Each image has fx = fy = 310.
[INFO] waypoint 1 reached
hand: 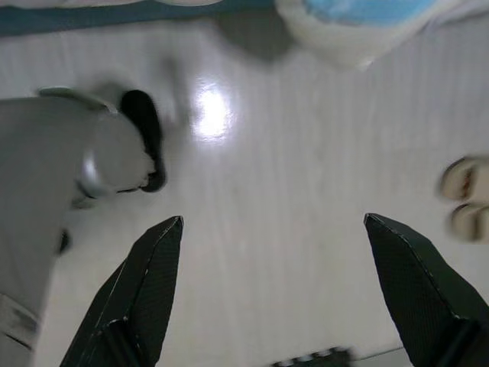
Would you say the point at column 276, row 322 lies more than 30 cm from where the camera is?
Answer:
yes
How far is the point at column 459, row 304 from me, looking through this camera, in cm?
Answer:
Looking through the camera, the point at column 459, row 304 is about 6.9 cm away.
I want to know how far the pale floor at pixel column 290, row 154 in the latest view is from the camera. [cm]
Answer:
Judging by eye, the pale floor at pixel column 290, row 154 in the latest view is 63.0 cm from the camera.
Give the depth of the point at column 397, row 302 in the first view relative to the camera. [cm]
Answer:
The point at column 397, row 302 in the first view sits 8.9 cm from the camera.
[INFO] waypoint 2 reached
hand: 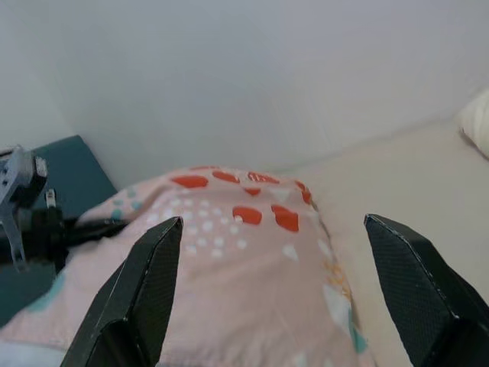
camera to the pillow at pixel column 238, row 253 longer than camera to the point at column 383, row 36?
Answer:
no
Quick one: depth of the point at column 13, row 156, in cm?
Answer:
From the lens, the point at column 13, row 156 is about 27.6 cm away.
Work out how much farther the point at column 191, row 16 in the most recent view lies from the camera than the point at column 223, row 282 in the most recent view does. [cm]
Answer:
The point at column 191, row 16 in the most recent view is farther from the camera than the point at column 223, row 282 in the most recent view by 54.0 cm.
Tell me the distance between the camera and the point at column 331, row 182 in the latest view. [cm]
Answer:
The distance from the camera to the point at column 331, row 182 in the latest view is 81.6 cm.
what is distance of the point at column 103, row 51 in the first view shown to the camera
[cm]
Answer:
Along the camera's viewing axis, the point at column 103, row 51 in the first view shown is 52.0 cm out.
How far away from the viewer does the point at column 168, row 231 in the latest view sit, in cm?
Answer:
The camera depth at the point at column 168, row 231 in the latest view is 9.7 cm.
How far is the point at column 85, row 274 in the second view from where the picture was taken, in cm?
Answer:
Judging by eye, the point at column 85, row 274 in the second view is 29.8 cm from the camera.
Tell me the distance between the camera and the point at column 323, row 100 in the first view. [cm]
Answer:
The point at column 323, row 100 in the first view appears at a camera distance of 60.8 cm.
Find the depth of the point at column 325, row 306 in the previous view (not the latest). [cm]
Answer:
The point at column 325, row 306 in the previous view (not the latest) appears at a camera distance of 74.6 cm.
